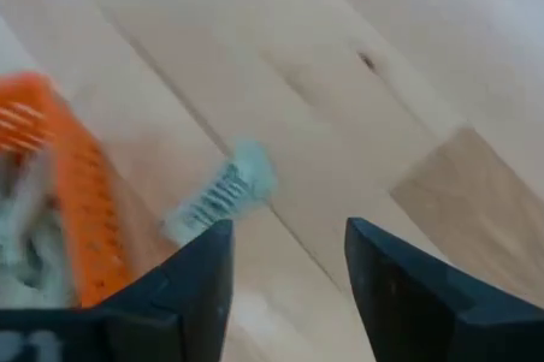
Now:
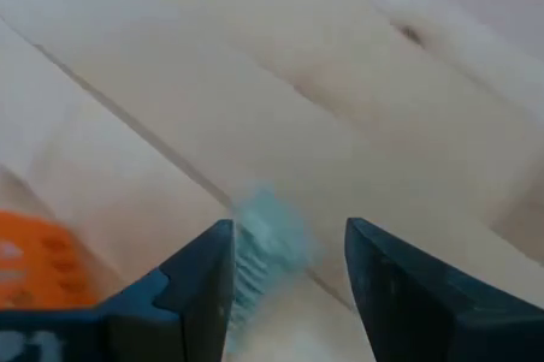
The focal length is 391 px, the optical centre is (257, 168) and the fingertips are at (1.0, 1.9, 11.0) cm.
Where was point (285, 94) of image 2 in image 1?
[276, 81]
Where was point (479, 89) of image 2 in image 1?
[400, 105]
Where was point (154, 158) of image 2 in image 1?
[175, 107]
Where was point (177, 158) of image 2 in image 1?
[191, 108]
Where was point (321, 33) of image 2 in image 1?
[309, 46]
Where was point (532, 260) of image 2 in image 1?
[413, 222]
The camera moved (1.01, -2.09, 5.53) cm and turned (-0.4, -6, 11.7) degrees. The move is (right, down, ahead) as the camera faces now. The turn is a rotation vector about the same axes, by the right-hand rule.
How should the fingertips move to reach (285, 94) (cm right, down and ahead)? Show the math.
Same point in image 1: (276, 81)
Lens distortion: small
Corrected for the turn = (276, 81) rotated by (0.4, 6, -11.7) degrees = (299, 71)
Disparity in y = 71 − 94 = -23 px
Pixels from centre = 71 − 168 = -97 px
Depth = (focal length × move down − pixels from centre × move ahead) ÷ disparity = (391 × (-2.09) − (-97) × 5.53) ÷ (-23) = (-817.19 − (-536.41)) ÷ (-23) = -280.78 ÷ (-23) = 12.2 cm
Right of the camera = (x − centre x) × depth ÷ focal length = (285 − 257) × 12.2 ÷ 391 = 0.9 cm
Down from the camera = (y − centre y) × depth ÷ focal length = (94 − 168) × 12.2 ÷ 391 = -2.3 cm
From the fingertips = (right, down, depth) − fingertips = (0.9, -2.3, 12.2) − (1.0, 1.9, 11.0) = (-0.1, -4.2, 1.2) cm
Is that point where the fingertips would close? no
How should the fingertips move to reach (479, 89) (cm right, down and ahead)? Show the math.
Same point in image 1: (400, 105)
Lens distortion: small
Corrected for the turn = (400, 105) rotated by (0.4, 6, -11.7) degrees = (431, 66)
Disparity in x = 431 − 479 = -48 px
Pixels from centre = 431 − 257 = 174 px
Depth = (focal length × move right − pixels from centre × move ahead) ÷ disparity = (391 × 1.01 − 174 × 5.53) ÷ (-48) = (394.91 − 962.22) ÷ (-48) = -567.31 ÷ (-48) = 11.8 cm
Right of the camera = (x − centre x) × depth ÷ focal length = (479 − 257) × 11.8 ÷ 391 = 6.7 cm
Down from the camera = (y − centre y) × depth ÷ focal length = (89 − 168) × 11.8 ÷ 391 = -2.4 cm
From the fingertips = (right, down, depth) − fingertips = (6.7, -2.4, 11.8) − (1.0, 1.9, 11.0) = (5.7, -4.3, 0.8) cm
Is that point where the fingertips would close? no
